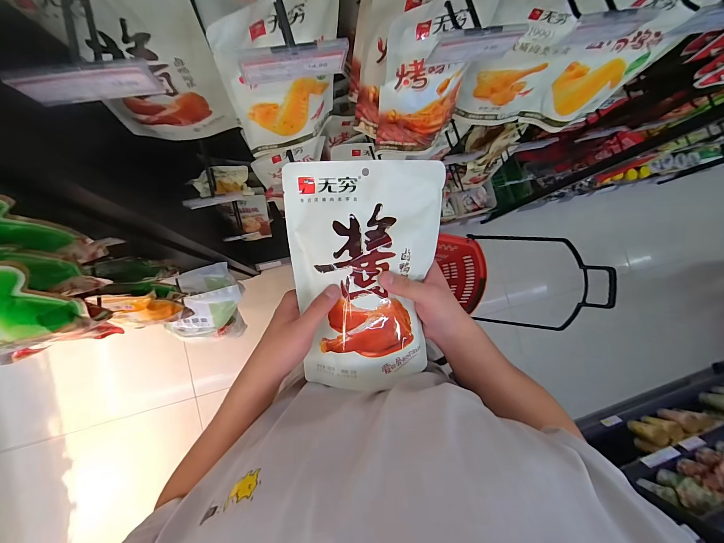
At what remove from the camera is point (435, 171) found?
325mm

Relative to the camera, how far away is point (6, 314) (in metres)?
0.30

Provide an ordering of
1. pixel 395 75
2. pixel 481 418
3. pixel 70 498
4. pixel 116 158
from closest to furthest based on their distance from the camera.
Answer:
pixel 481 418, pixel 395 75, pixel 116 158, pixel 70 498

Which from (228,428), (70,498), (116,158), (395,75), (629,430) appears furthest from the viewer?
(629,430)

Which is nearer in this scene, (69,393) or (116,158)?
(116,158)

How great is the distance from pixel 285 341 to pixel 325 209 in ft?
0.48

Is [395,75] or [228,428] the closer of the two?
[228,428]

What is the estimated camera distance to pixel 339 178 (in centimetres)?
32.8

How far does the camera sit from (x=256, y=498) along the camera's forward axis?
0.742 ft

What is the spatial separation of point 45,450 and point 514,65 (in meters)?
2.11

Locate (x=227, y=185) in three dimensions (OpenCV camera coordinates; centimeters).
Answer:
(-29.7, -19.1, 68.3)

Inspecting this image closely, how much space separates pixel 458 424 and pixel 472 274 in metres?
1.20

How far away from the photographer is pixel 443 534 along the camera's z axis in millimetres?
182

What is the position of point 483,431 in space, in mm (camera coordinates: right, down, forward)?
(100, 131, 252)

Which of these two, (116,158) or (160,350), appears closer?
(116,158)

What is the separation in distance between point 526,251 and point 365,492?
157.3cm

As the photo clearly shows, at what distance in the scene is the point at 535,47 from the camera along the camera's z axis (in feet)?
1.53

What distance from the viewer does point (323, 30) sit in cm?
38.9

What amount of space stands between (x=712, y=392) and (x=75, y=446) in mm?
3483

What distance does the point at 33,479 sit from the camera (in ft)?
4.34

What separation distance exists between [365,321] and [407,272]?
7.3 centimetres

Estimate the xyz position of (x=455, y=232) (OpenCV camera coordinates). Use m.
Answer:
(0.530, -0.219, 1.734)

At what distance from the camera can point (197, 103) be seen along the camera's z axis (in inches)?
18.56
